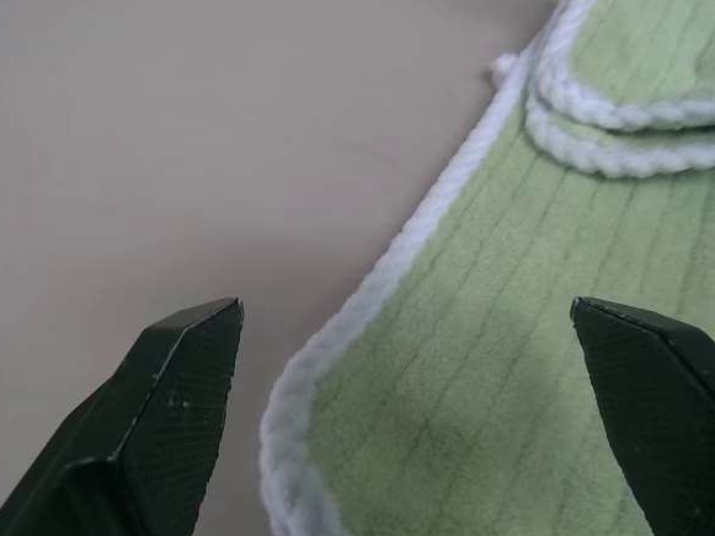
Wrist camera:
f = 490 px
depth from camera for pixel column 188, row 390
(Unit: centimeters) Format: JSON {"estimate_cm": 7}
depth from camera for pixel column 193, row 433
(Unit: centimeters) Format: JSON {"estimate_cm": 7}
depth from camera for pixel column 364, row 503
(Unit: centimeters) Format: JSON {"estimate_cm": 11}
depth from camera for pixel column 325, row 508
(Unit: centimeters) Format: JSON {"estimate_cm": 11}
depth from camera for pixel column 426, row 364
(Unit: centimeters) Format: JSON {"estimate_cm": 13}
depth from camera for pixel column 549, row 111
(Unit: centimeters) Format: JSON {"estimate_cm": 19}
